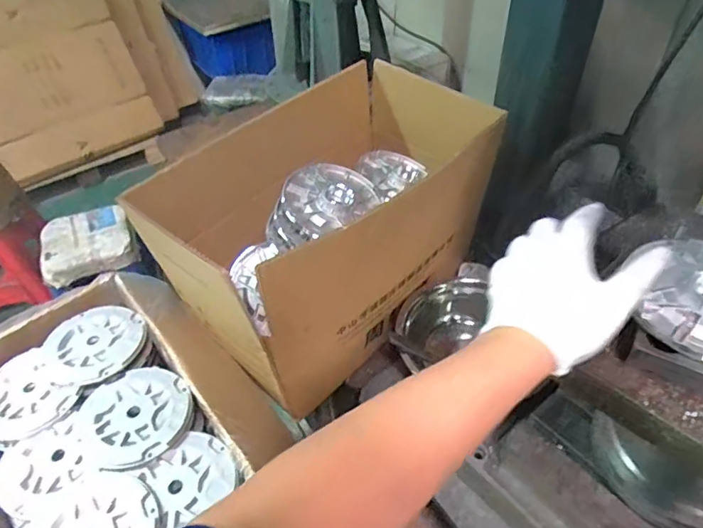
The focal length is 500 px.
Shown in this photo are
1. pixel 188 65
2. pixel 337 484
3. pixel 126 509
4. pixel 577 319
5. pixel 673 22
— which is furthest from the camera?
pixel 188 65

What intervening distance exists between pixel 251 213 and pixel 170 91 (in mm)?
1984

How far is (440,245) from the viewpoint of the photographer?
30.32 inches

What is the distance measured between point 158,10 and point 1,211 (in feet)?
4.07

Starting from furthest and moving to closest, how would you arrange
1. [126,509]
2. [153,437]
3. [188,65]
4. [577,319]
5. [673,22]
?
[188,65] → [673,22] → [153,437] → [126,509] → [577,319]

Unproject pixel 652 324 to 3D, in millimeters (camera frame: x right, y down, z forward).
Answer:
(243, 49, 401)

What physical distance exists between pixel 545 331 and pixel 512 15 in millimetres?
595

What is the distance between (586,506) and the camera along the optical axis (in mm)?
548

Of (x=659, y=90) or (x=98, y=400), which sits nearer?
(x=98, y=400)

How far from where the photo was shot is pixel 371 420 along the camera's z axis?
34.1 cm

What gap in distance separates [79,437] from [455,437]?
0.50 metres

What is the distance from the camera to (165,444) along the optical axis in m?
0.61

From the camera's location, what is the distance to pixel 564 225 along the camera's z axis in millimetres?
405

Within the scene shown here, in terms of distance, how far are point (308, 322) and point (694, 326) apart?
16.23 inches

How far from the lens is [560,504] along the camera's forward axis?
1.813 ft

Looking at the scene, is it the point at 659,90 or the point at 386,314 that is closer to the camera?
the point at 386,314

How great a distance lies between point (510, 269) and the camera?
416 millimetres

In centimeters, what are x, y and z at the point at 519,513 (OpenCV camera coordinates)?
(19.4, 28.7, 57.1)

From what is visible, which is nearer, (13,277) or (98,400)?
(98,400)

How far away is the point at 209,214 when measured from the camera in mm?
769

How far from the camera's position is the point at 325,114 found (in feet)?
2.72

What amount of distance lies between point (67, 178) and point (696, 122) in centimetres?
222.8

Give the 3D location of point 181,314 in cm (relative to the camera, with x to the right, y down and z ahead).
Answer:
(-26.9, 8.0, 78.6)
